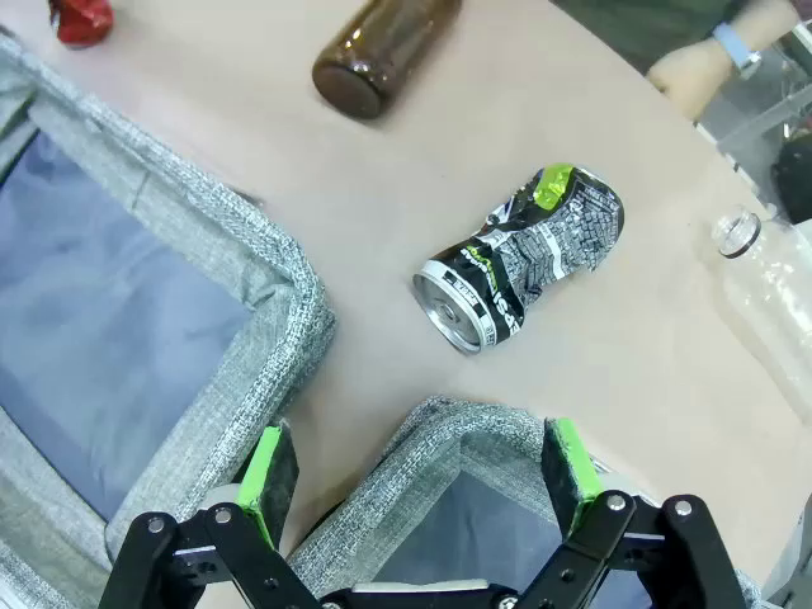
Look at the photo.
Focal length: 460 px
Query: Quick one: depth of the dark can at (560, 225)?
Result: 24.7 cm
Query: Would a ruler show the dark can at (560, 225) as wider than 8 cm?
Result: no
